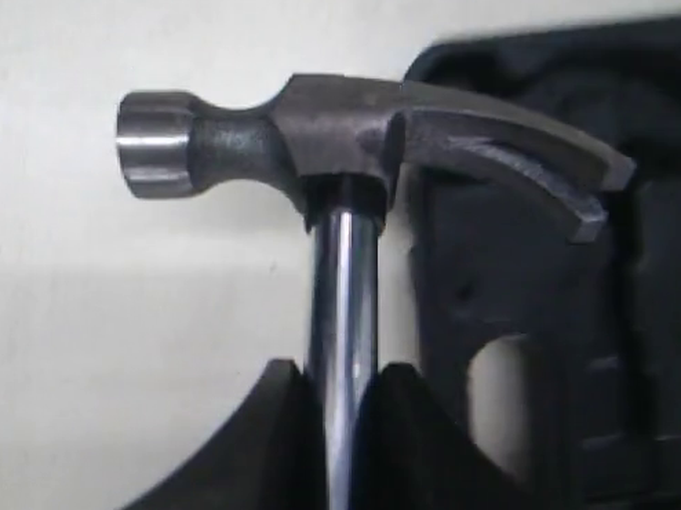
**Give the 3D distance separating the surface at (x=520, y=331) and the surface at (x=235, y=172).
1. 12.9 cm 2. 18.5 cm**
1

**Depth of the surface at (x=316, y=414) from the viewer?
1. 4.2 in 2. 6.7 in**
1

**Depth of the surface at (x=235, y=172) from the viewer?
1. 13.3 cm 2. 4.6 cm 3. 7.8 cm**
1

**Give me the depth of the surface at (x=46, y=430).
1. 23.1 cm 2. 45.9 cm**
1

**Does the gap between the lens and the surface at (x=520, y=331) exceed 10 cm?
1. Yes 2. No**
1

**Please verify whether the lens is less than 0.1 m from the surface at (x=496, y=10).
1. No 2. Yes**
1

